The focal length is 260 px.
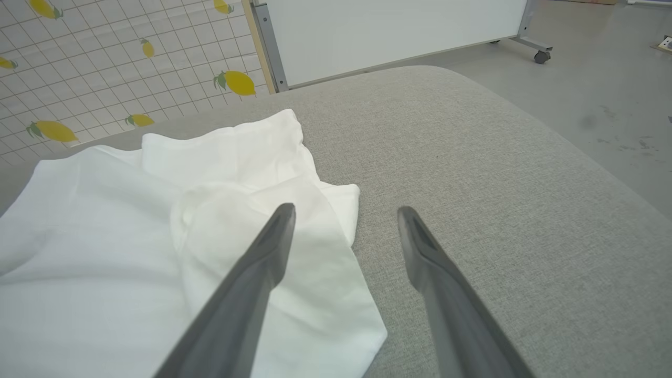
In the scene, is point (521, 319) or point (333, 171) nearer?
point (521, 319)

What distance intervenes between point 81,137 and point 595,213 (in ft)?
3.955

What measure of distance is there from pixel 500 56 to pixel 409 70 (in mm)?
1109

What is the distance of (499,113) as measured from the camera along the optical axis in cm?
31.8

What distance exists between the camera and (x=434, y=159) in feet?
0.873

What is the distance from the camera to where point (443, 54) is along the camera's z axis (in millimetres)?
1213

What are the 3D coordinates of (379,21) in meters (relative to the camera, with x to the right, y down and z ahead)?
(0.159, -0.642, 0.989)

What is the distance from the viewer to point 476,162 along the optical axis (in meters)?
0.262

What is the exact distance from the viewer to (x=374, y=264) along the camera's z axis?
19.4cm

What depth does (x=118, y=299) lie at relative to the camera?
0.185 metres

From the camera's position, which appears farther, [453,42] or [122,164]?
[453,42]

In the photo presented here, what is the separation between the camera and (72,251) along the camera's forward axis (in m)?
0.217

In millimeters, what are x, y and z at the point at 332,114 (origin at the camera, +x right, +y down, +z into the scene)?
(-8, -97, 340)

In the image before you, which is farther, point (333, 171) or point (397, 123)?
point (397, 123)

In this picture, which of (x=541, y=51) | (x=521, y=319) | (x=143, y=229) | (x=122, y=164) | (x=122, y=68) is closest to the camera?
(x=521, y=319)

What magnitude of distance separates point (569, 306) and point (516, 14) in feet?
4.712

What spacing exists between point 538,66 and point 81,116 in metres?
1.729

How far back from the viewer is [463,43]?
1.154m

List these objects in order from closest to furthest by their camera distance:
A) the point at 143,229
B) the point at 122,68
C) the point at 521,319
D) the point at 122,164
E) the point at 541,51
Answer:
the point at 521,319 → the point at 143,229 → the point at 122,164 → the point at 122,68 → the point at 541,51

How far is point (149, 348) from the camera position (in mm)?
161

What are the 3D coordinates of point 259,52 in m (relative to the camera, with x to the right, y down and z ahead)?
(-0.242, -0.415, 0.786)

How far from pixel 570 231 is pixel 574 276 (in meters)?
0.040

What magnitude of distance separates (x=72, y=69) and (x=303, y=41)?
27.74 inches
